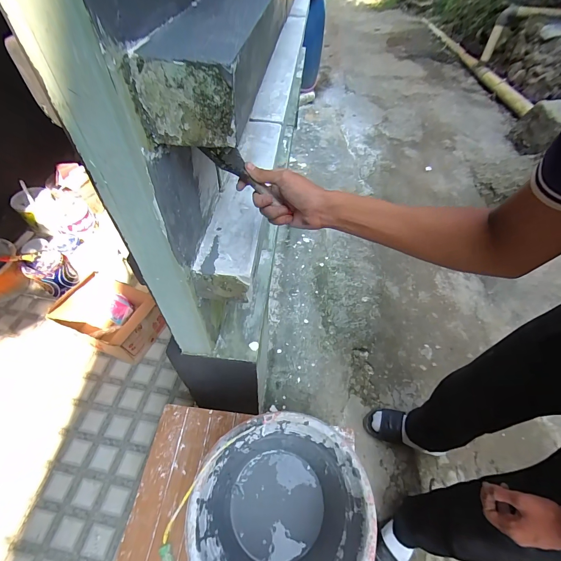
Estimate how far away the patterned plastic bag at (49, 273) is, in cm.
138.9
